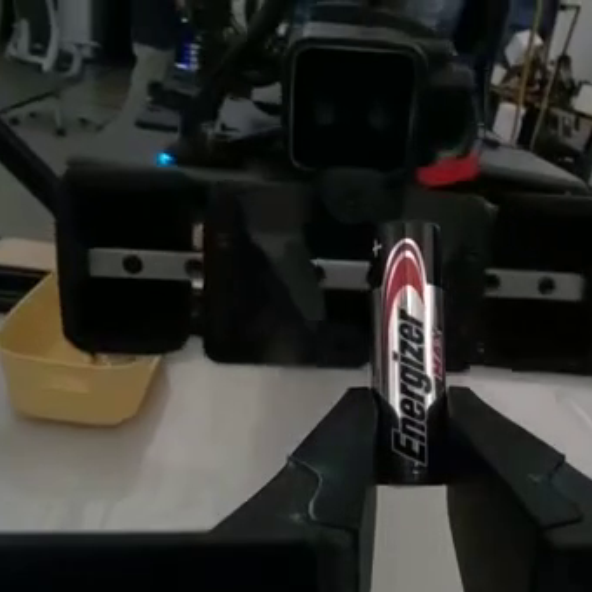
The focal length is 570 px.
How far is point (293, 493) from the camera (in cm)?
6.6
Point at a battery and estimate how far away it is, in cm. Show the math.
Pixel: (408, 298)
Edge pixels: (374, 353), (443, 351)
Span in the image = √((443 − 374)² + (353 − 351)²) = 69 px
Actual span ≈ 1.3 cm
Depth = focal length × actual span ÷ span in the image = 570 × 1.3 ÷ 69 = 10.7 cm
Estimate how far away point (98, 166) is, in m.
0.177
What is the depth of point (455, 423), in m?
0.088
